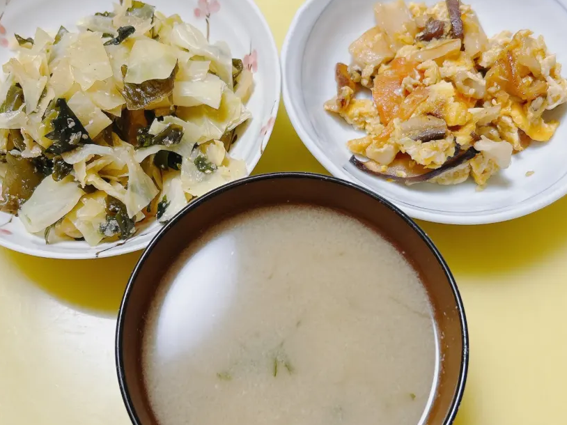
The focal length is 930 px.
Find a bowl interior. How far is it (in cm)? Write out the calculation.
Pixel: (276, 196)
Opposite edges: (128, 286), (465, 372)
Size in pixels = √((465 − 128)² + (372 − 286)²) = 348 px
Physical size ≈ 11.4 cm
Distance = focal length × physical size ÷ size in pixels = 930 × 11.4 ÷ 348 = 30.5 cm
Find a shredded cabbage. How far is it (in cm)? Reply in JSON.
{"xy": [115, 122], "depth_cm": 34.5}
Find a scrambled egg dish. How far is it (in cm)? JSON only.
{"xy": [444, 94], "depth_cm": 35.1}
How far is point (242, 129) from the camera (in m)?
0.357
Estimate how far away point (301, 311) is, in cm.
31.2
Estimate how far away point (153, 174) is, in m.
0.347
